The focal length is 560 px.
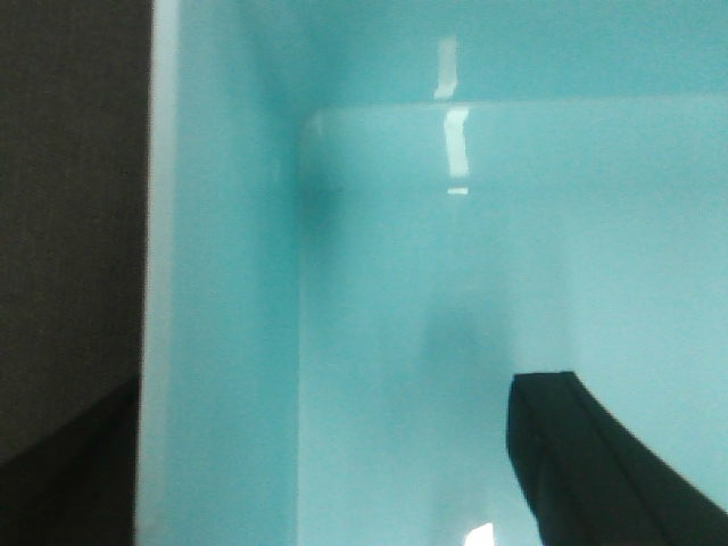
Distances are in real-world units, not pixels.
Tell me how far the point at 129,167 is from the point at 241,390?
12.6 cm

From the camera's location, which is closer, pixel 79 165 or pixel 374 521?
pixel 374 521

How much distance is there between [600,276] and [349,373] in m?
0.087

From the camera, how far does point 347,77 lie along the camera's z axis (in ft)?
0.557

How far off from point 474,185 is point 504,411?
0.072 m

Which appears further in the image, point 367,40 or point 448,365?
point 448,365

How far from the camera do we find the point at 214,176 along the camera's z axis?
10.6cm

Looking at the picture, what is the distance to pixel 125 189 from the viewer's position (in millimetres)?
215

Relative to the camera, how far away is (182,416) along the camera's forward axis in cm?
8.9

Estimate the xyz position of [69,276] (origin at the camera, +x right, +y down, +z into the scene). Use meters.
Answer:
(-0.103, 0.011, 0.208)

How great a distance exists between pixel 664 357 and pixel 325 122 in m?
0.130

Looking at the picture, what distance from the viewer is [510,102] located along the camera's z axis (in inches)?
7.21

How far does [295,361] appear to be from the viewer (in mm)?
182

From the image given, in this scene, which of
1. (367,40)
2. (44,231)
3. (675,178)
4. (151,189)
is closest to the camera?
(151,189)

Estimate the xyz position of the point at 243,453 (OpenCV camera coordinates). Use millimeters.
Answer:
(-24, 46, 128)

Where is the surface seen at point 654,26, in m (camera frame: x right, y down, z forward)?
(0.080, -0.058, 0.150)

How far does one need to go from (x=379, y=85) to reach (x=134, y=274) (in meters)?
0.113

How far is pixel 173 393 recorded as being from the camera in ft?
0.278

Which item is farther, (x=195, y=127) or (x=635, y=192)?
(x=635, y=192)

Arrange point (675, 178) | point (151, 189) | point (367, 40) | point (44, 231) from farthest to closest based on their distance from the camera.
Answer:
point (44, 231) → point (675, 178) → point (367, 40) → point (151, 189)

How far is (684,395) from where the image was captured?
0.570ft

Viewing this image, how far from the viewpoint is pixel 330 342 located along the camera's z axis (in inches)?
7.51

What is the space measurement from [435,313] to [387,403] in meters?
0.034
